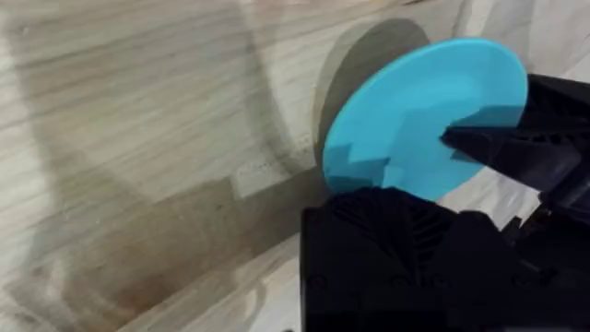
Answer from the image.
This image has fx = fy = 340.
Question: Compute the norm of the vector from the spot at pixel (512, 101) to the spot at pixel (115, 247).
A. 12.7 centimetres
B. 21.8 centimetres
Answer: B. 21.8 centimetres

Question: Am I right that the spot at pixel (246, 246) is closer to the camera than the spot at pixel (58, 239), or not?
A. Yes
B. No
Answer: B. No

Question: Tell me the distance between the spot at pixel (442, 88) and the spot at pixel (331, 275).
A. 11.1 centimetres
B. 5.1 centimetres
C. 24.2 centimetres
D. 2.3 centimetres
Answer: A. 11.1 centimetres

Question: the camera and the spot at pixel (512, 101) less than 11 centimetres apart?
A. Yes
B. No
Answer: B. No

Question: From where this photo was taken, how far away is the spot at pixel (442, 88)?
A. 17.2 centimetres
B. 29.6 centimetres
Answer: A. 17.2 centimetres

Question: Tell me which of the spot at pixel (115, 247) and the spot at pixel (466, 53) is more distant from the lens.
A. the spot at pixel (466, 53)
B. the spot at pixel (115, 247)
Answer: A. the spot at pixel (466, 53)

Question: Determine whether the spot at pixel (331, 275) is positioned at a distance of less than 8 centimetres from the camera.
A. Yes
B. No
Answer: B. No

